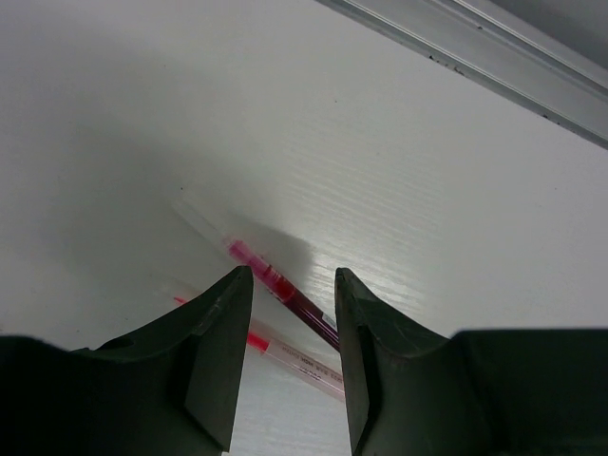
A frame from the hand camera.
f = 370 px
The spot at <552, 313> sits 8.3 inches from the camera.
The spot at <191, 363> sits 2.8 inches from the camera.
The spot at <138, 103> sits 6.1 inches from the camera.
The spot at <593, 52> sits 8.9 inches from the camera.
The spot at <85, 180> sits 6.0 inches from the camera.
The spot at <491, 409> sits 1.2 inches from the camera.
